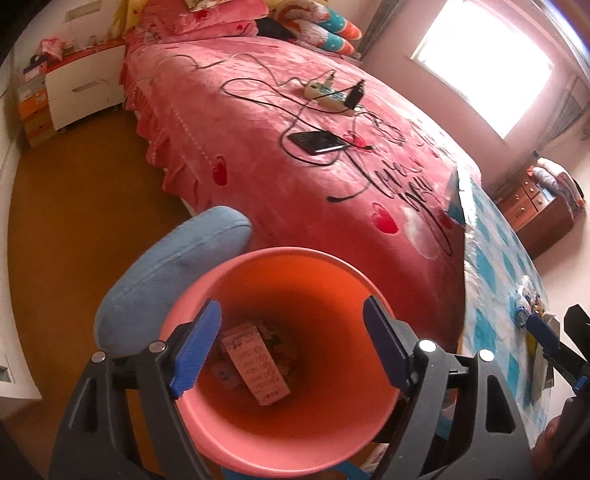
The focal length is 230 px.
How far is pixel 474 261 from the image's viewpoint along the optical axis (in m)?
0.214

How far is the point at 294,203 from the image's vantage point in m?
0.329

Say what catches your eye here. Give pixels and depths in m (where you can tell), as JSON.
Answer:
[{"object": "milk carton", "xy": [258, 366]}, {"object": "orange-pink bin", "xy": [280, 258], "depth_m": 0.209}, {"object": "phone", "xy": [317, 142], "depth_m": 0.403}, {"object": "pink bed", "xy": [295, 184], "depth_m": 0.333}, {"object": "blue cushion", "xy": [166, 280], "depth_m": 0.192}]

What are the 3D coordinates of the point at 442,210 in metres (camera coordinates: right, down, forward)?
(0.359, -0.072, 0.447)

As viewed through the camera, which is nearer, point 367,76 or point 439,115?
point 367,76

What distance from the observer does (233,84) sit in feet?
1.487

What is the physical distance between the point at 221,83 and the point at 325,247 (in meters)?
0.471

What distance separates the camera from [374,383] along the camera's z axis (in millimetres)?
196

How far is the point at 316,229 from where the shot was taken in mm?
316

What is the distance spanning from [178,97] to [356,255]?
565 mm

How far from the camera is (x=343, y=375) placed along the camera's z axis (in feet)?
0.786

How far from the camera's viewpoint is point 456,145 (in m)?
1.170

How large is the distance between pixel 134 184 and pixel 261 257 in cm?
86.6

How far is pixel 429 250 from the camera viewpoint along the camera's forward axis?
0.334m

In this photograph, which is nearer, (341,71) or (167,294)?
(167,294)

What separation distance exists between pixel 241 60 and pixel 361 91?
1.572 ft

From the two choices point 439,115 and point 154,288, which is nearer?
point 154,288

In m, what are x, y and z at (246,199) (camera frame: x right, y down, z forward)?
(-0.073, -0.069, 0.363)
